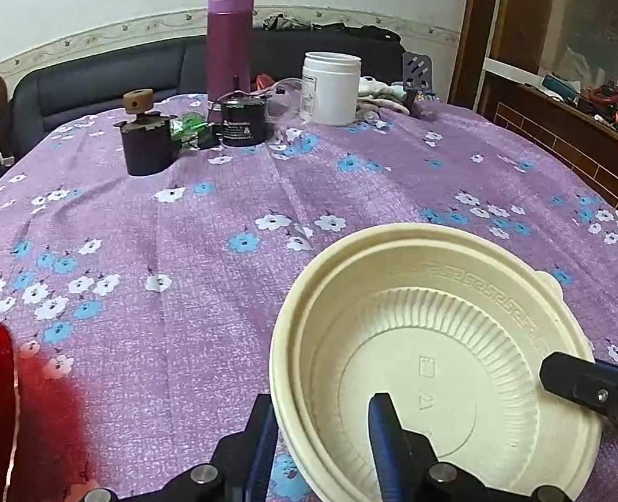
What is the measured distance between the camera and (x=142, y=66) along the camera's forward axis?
1.216 m

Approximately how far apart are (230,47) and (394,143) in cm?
26.1

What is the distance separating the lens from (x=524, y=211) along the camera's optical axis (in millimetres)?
360

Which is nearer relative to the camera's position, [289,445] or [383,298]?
[289,445]

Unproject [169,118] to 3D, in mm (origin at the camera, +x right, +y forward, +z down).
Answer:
(-153, 360, -151)

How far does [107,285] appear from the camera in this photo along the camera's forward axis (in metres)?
0.223

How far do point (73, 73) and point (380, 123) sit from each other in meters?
1.384

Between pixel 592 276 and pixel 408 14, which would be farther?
pixel 408 14

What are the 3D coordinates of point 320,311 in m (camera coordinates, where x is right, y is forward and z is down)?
(0.004, 0.144, 0.024)

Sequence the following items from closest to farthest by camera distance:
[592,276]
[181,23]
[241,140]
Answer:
[592,276] → [241,140] → [181,23]

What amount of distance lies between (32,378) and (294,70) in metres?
1.468

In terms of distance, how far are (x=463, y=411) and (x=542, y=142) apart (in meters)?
1.225

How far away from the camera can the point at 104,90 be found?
119.8cm

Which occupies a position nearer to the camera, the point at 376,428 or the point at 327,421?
the point at 376,428

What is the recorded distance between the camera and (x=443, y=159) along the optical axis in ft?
1.445

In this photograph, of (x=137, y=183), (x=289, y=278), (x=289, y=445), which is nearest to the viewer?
(x=289, y=445)

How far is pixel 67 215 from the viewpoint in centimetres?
28.7

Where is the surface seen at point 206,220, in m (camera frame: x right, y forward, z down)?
(-0.084, 0.290, -0.027)

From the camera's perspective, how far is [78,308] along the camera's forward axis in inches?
8.05

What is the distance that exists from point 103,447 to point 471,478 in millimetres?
159

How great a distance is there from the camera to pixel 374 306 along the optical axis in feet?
0.555

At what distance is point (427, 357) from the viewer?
166 mm

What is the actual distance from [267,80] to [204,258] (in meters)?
1.025
